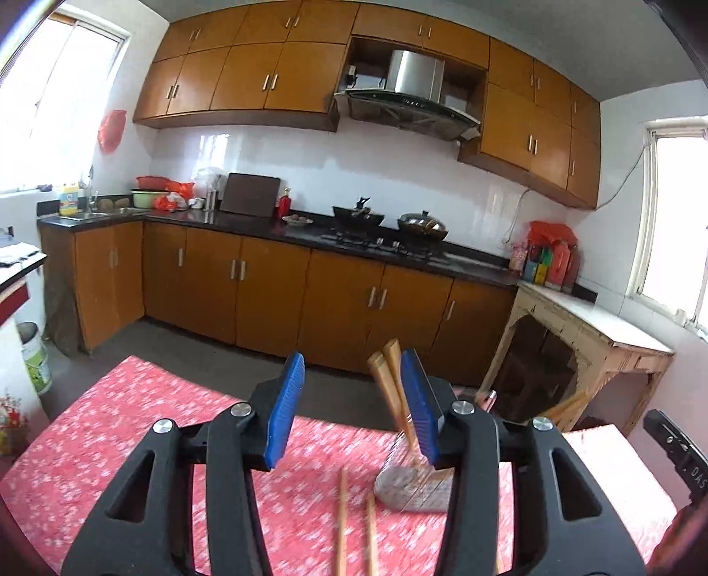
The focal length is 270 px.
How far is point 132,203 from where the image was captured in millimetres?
1538

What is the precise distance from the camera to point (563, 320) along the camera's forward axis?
2.915 feet

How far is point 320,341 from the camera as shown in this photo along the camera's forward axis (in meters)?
1.489

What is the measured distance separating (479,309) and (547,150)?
1.186 meters

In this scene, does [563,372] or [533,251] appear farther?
[533,251]

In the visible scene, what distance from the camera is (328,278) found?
137.4 cm

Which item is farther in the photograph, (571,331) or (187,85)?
(187,85)

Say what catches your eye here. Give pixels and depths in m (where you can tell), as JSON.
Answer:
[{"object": "red flowered tablecloth", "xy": [111, 443]}, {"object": "floor before brown kitchen cabinets", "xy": [243, 365], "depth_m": 1.437}, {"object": "clear glass holder", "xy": [414, 485]}]

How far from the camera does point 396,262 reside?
1.345 m

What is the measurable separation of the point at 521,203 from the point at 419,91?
1142mm

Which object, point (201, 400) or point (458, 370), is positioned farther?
point (458, 370)

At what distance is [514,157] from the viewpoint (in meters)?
1.333

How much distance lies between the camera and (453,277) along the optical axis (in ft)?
4.455

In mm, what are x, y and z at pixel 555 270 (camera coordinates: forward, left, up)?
(1519, -1404, 125)

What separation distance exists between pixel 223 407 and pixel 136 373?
18.9 centimetres

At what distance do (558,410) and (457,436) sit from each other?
274 millimetres

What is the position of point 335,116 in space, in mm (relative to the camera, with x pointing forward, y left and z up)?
(1484, 114, 1081)

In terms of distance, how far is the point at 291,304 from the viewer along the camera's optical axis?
1424 mm
